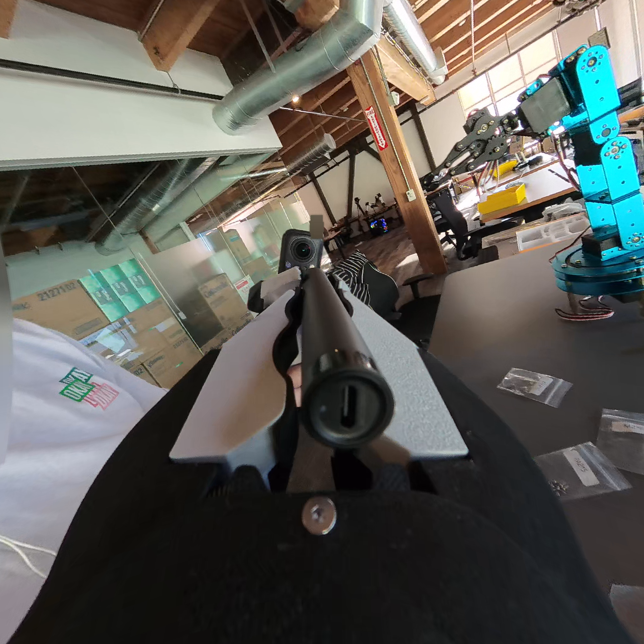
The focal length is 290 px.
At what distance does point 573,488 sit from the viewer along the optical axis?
0.232m

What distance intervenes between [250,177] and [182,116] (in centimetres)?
119.4

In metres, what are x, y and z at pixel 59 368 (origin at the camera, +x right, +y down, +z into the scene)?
(-0.277, 0.047, 0.306)

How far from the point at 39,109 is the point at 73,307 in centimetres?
128.8

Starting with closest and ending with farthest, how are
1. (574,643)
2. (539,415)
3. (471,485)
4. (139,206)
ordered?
(574,643), (471,485), (539,415), (139,206)

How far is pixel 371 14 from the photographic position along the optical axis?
2.199 metres

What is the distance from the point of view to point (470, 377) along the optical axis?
389 mm

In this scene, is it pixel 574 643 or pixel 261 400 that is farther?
pixel 261 400

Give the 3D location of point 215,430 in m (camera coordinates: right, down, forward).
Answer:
(-0.026, 0.026, 0.070)

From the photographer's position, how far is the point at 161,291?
228.2 centimetres

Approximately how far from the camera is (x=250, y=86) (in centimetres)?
273.2

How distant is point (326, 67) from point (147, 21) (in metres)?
1.548

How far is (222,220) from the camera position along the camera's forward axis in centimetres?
344.2

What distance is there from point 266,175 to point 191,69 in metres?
1.305

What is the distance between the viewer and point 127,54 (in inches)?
93.04

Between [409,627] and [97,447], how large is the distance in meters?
0.339

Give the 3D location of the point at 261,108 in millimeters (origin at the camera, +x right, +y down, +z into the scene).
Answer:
(-617, -2184, 2863)

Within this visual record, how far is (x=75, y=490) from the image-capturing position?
0.250 m

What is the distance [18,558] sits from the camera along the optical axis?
0.683 feet

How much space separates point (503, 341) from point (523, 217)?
232.7 centimetres

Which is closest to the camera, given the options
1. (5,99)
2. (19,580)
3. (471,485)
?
(471,485)

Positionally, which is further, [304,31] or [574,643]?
[304,31]

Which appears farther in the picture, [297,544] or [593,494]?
[593,494]
